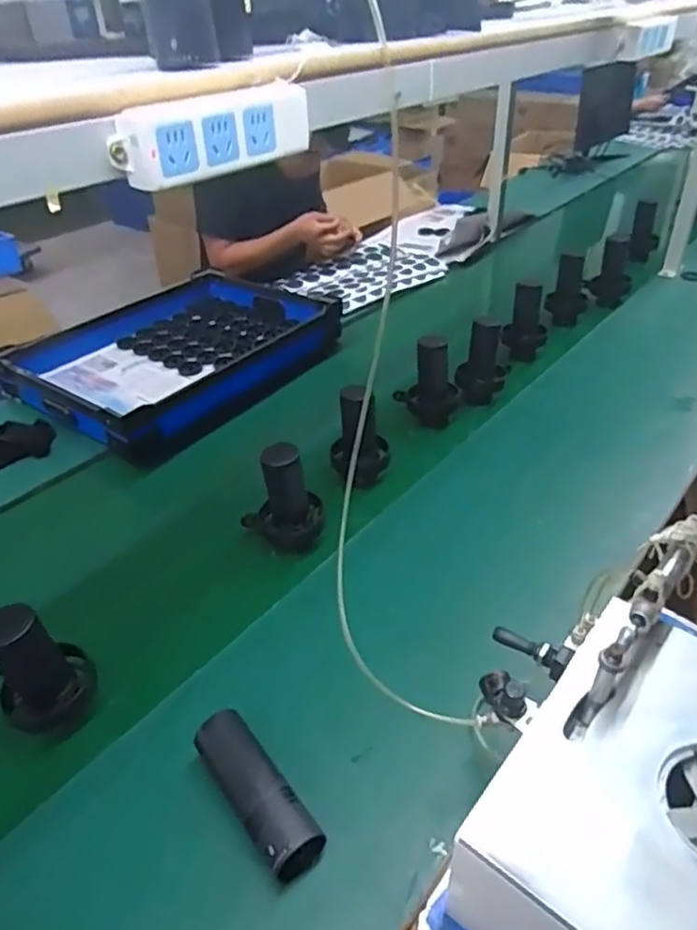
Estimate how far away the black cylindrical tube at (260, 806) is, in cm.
62.7
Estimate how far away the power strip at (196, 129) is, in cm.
50.3
